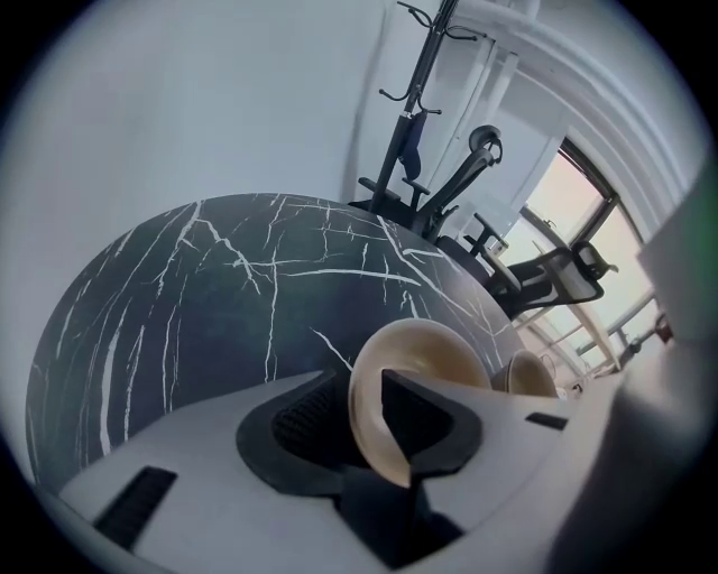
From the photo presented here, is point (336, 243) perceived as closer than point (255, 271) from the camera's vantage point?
No

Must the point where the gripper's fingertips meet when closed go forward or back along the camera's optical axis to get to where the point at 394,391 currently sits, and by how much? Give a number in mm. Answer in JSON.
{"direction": "back", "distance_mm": 18}

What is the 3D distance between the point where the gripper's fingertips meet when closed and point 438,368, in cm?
7.5

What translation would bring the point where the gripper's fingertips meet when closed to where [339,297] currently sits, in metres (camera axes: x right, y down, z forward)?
(-0.029, -0.043, 0.080)

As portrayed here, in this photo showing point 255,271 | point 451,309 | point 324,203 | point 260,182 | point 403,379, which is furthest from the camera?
point 260,182

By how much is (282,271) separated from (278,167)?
1.834 ft

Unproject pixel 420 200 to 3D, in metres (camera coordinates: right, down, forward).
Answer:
(0.498, -0.712, 1.226)

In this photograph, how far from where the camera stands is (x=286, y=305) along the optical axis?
0.17 meters

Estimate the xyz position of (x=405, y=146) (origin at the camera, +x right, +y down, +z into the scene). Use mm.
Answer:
(190, -571, 548)

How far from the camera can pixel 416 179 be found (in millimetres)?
1242

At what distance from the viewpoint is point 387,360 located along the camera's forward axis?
0.14 m

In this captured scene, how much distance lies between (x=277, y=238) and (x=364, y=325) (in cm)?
17.5

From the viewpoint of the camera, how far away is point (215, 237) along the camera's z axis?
19.8 cm

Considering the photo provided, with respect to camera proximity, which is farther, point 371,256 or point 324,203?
point 324,203

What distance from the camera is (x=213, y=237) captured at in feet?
0.65

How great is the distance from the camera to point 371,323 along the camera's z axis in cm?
18.0

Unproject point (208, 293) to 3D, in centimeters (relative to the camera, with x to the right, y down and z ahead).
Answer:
(-16.0, 0.5, 14.6)

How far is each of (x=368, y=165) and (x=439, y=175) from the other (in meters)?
0.68

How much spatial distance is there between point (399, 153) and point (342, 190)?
393mm

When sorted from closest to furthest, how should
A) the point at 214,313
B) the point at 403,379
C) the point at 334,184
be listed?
the point at 403,379 → the point at 214,313 → the point at 334,184

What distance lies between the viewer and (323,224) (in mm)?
278

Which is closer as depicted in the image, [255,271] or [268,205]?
[255,271]

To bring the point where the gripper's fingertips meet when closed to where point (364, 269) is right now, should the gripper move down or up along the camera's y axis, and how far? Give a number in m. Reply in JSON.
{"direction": "up", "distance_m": 0.079}

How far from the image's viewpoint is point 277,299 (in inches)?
6.59

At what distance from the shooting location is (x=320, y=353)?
0.476 feet

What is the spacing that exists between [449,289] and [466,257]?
882mm

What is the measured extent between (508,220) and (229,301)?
1850 mm
